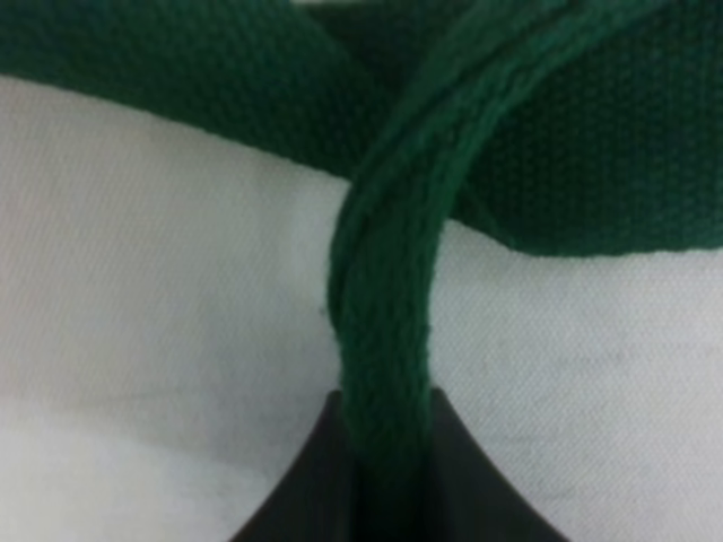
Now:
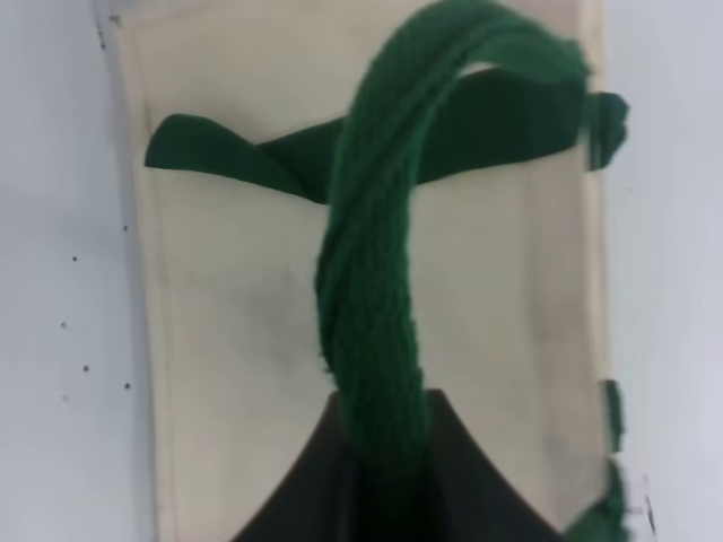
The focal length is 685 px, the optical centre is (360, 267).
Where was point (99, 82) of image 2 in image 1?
out of view
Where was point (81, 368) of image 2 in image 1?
out of view
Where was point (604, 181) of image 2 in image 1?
out of view
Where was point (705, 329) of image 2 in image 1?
out of view
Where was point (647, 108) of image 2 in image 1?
out of view
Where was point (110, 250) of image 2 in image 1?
out of view
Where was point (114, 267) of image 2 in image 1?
out of view
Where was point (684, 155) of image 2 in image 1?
out of view
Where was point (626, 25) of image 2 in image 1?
out of view
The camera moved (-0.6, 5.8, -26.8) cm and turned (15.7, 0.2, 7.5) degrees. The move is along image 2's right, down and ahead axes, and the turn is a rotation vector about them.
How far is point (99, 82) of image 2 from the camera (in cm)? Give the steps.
Match in image 1: out of view, so can't triangulate
Depth ≈ 39.5 cm
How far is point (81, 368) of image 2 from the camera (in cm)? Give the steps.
Match in image 1: out of view, so can't triangulate
Depth ≈ 39.2 cm
